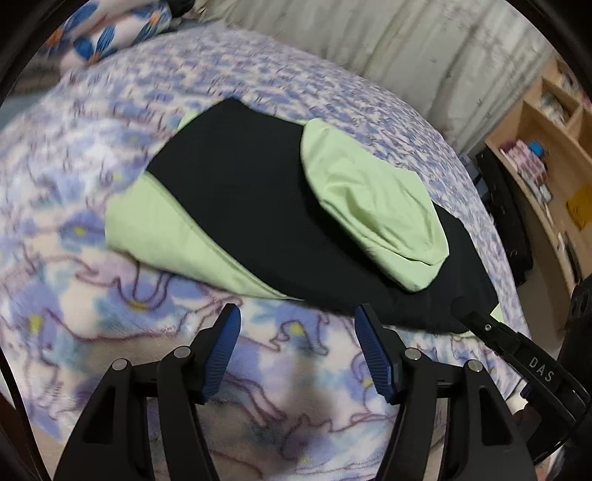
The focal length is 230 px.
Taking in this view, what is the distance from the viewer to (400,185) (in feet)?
1.140

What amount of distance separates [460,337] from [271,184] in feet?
1.083

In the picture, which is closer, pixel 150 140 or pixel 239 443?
pixel 239 443

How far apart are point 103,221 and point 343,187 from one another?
25.5cm

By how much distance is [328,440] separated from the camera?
119 mm

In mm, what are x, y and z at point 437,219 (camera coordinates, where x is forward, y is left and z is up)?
(328, -241, 53)

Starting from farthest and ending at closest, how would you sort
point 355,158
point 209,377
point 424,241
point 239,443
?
point 355,158, point 424,241, point 239,443, point 209,377

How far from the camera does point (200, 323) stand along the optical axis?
139 mm

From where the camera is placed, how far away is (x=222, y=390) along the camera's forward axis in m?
0.117

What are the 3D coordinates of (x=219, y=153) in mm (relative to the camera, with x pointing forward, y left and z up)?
(224, 81, 106)

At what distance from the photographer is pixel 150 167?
0.555 feet

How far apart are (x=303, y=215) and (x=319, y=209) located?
0.96 inches

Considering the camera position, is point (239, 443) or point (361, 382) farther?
point (361, 382)

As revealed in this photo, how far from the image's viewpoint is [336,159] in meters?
0.289

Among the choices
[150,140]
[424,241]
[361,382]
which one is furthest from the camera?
[424,241]

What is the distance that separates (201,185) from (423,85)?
1529 mm

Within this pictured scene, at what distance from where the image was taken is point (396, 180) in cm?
35.1

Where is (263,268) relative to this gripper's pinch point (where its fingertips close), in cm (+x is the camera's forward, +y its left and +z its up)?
(4.6, 2.4, 2.1)

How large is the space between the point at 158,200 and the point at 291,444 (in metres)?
0.205

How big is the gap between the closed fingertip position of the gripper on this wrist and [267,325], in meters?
0.041

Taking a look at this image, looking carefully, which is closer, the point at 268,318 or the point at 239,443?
the point at 239,443

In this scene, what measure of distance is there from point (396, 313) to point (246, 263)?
0.144 m

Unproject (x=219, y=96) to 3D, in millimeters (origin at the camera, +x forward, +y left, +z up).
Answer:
(339, 140, 288)

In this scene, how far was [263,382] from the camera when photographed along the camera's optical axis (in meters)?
0.129

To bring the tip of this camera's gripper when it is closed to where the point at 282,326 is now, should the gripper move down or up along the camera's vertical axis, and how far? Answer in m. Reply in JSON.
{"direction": "down", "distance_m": 0.022}

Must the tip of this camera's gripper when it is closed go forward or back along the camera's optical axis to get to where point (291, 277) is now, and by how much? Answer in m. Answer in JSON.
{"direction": "forward", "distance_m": 0.050}

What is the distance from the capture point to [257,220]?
20.2 centimetres
